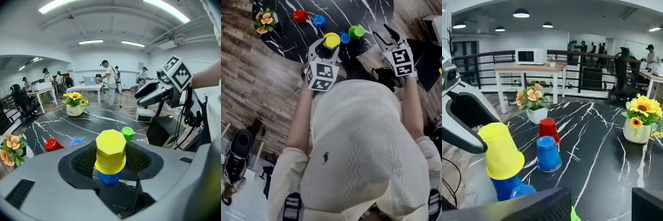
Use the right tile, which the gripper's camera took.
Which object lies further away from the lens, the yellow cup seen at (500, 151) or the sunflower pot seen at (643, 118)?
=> The sunflower pot.
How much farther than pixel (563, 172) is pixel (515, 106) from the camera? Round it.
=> 96 inches.
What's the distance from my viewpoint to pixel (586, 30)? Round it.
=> 169 inches.
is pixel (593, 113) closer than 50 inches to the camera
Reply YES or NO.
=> YES.
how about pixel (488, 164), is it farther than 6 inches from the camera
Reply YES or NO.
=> YES.
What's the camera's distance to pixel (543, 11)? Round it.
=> 162 inches.
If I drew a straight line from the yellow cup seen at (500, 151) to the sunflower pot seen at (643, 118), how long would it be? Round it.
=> 15 inches.
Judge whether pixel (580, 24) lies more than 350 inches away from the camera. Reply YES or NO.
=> NO.
